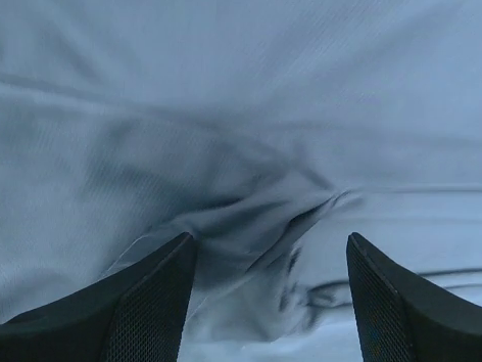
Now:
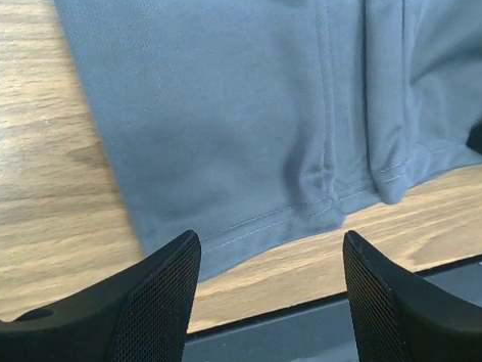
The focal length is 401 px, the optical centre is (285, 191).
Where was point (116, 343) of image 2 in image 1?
on the gripper
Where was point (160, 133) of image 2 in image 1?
out of view
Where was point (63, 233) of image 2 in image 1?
out of view
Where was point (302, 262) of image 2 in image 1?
out of view
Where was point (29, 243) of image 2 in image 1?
out of view
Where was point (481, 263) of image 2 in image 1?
out of view
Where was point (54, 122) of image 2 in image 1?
out of view
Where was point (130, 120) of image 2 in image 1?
out of view
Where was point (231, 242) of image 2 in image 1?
out of view
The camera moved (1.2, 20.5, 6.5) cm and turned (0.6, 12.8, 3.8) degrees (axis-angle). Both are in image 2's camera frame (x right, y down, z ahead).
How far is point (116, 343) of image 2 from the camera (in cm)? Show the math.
In image 1: it moves with the camera, so can't triangulate
Depth by eye ~ 7.8 cm
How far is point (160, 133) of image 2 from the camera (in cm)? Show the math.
In image 1: out of view, so can't triangulate
Depth by eye ~ 17.7 cm
